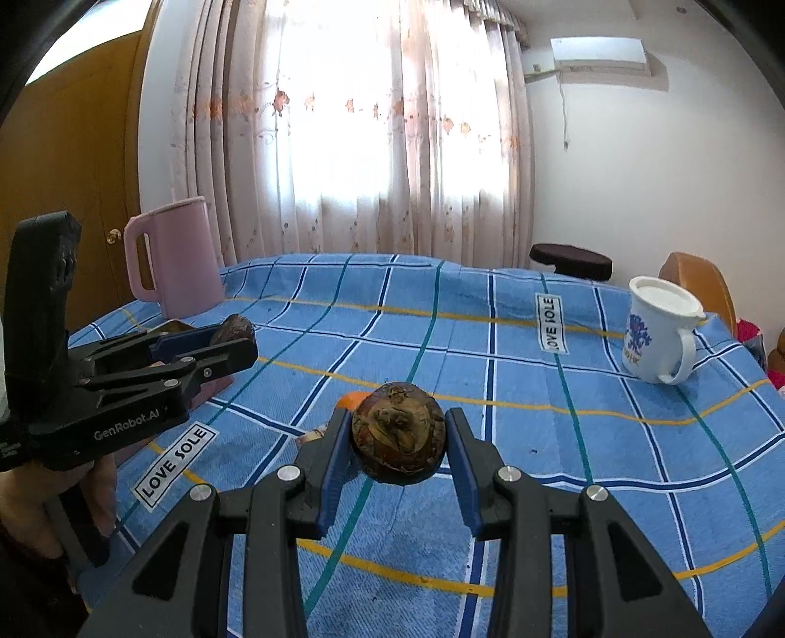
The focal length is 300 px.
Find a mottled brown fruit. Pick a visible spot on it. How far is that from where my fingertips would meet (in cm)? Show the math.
Where the fingertips would meet: at (398, 420), depth ≈ 12.9 cm
Mottled brown fruit: at (399, 432), depth ≈ 10.4 cm
Ahead = object depth − fingertip depth = 10.4 − 12.9 = -2.5 cm
Right of the fingertips ≈ 0.0 cm
Down from the fingertips ≈ -0.3 cm
Total distance = √(ahead² + right² + down²) = √((-2.5)² + 0.0² + (-0.3)²) = 2.5 cm
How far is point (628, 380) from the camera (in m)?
0.255
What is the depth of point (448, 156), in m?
1.499
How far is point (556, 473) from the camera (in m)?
0.168
